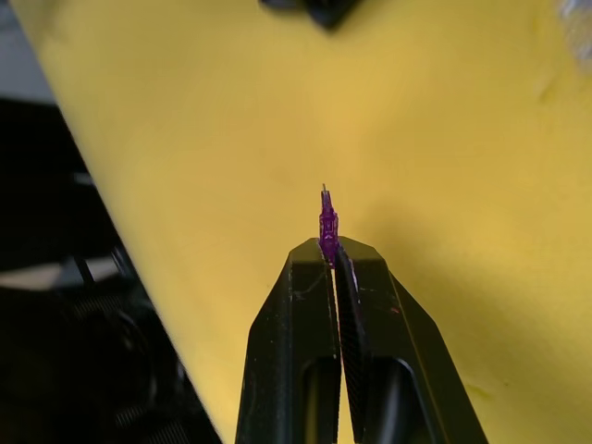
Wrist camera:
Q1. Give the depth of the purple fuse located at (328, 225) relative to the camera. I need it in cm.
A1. The depth is 9.6 centimetres.

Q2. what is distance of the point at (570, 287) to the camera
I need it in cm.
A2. The point at (570, 287) sits about 9.1 centimetres away.

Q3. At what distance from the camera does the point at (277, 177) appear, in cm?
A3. Maybe 14.0 centimetres.

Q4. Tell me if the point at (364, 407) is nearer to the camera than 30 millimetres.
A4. No.

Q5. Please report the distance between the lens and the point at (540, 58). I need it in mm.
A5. It's 90 millimetres away.

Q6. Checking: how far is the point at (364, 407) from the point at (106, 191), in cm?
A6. Around 20.8 centimetres.

